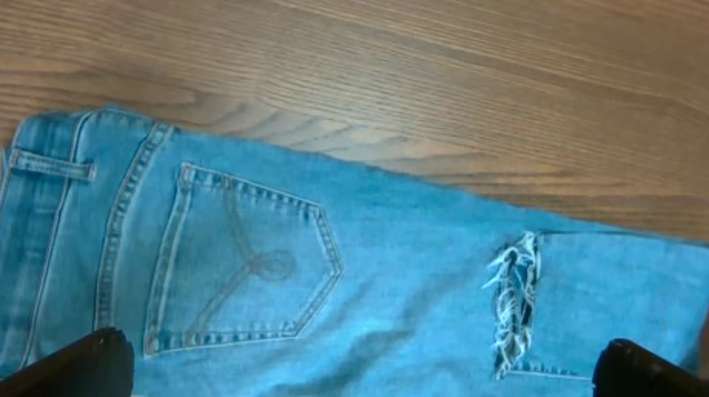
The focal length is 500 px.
If the back pocket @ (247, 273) were knocked straight sideways toward the farther of the photo's left and right edges, which edge would it head for, left or right?
Right
Suppose the picture is rotated 270 degrees counterclockwise. Is the back pocket then in the top or bottom half?
Top
